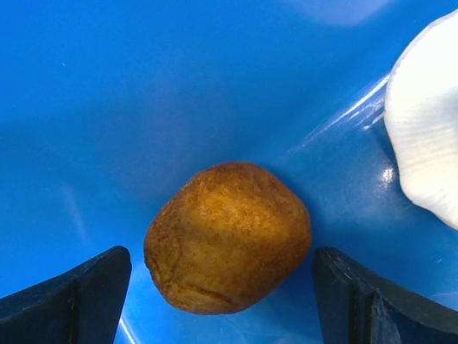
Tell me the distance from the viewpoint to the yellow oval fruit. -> 4.8in
